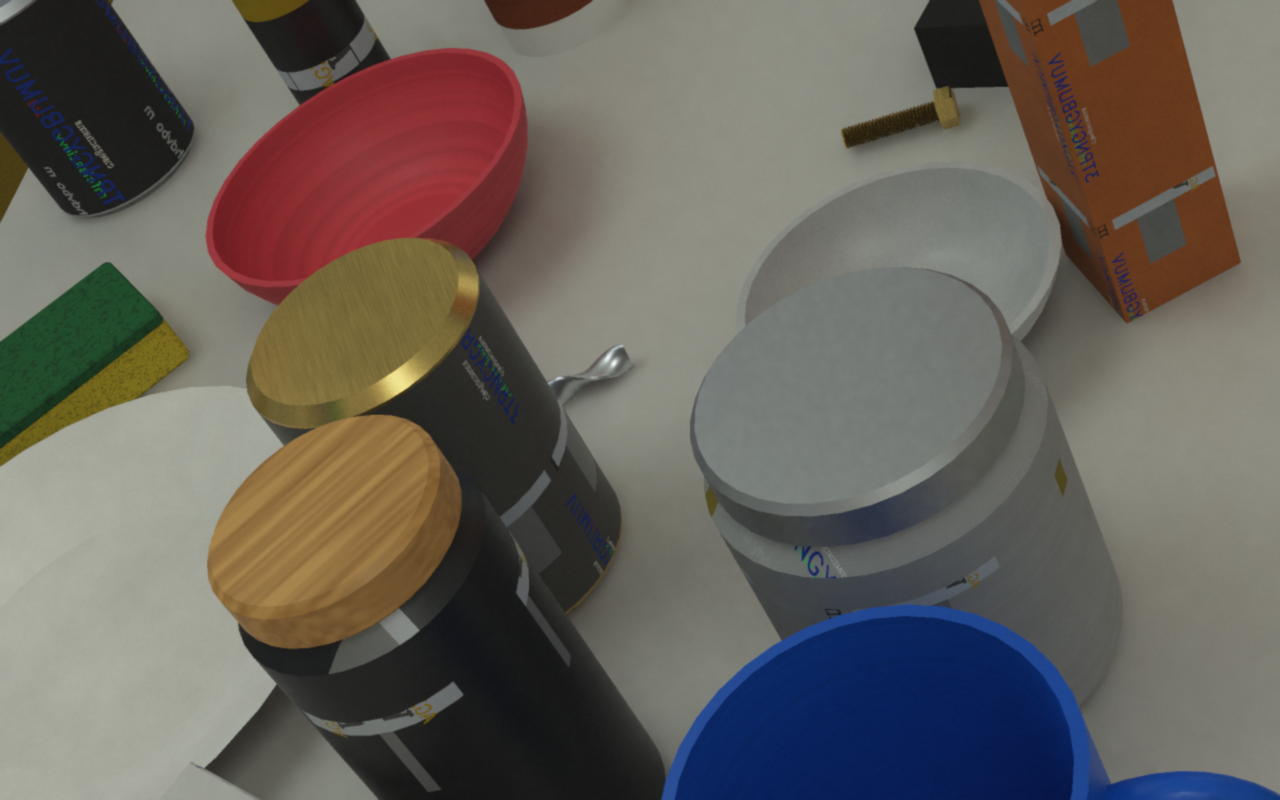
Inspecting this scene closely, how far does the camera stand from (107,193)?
0.86 metres

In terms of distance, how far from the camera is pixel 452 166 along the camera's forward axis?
30.37 inches

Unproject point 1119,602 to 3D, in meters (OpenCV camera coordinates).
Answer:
(0.123, 0.052, 0.488)

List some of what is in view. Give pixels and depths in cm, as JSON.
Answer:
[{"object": "bolt", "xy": [906, 119], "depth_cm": 67.0}, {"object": "jar", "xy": [903, 467], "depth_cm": 41.9}]

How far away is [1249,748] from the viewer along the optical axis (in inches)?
17.94

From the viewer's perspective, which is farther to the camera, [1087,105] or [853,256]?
[853,256]

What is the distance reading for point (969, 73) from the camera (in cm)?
67.7

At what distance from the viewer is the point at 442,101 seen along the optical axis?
77.1 cm

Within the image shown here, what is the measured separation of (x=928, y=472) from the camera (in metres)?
0.42

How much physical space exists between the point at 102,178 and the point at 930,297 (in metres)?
0.52

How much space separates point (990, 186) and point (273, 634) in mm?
288

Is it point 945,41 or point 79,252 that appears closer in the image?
point 945,41

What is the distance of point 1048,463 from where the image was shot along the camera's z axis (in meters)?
0.44

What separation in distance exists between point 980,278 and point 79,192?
17.77 inches

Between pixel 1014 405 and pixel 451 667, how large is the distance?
142 mm

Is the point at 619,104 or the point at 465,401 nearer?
the point at 465,401

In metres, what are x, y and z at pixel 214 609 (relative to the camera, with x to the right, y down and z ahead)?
(-0.144, 0.071, 0.642)

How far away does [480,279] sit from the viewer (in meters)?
0.53
